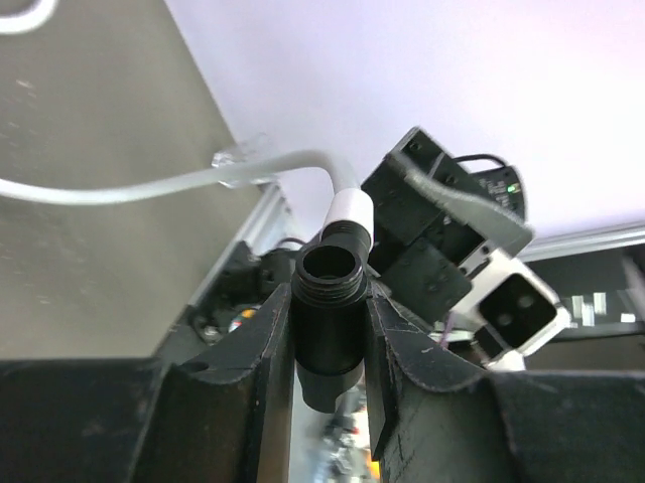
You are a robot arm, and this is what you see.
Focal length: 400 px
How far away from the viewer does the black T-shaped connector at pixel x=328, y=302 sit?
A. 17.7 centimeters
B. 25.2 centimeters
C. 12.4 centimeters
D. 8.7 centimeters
C

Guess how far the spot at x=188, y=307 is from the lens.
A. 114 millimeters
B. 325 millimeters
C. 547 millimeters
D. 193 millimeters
C

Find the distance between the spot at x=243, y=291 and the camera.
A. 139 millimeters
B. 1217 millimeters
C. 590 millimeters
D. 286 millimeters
C

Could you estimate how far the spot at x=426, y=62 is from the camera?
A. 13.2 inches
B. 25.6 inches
B

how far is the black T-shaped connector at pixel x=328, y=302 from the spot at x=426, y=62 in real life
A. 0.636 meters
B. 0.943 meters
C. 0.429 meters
A

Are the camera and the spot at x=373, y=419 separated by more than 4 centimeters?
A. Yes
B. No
A

